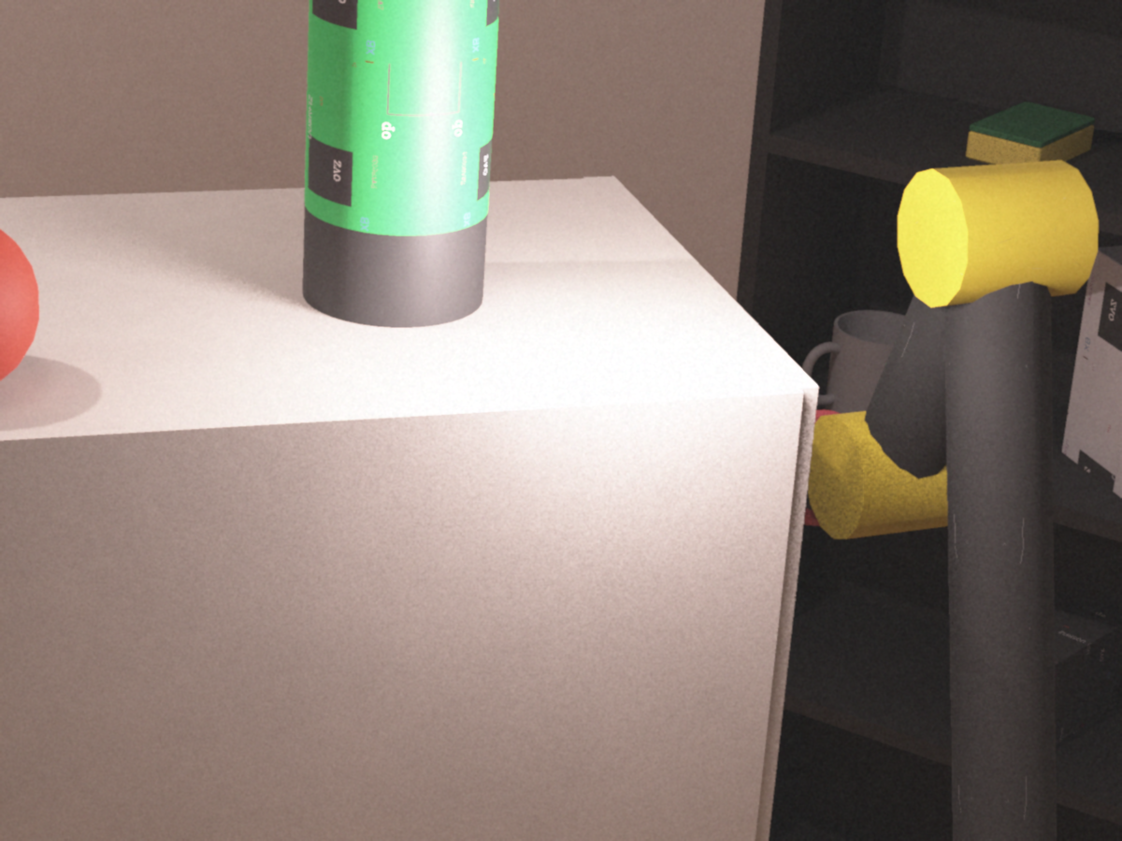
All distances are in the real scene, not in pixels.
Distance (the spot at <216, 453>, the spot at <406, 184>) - 14.5 cm.
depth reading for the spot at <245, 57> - 383.5 cm.
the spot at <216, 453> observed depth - 94.8 cm.
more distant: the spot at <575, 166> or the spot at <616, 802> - The spot at <575, 166>.
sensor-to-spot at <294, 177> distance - 392.8 cm.
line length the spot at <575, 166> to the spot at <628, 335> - 299.5 cm.
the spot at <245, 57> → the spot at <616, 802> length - 290.1 cm.
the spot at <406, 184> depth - 102.3 cm.
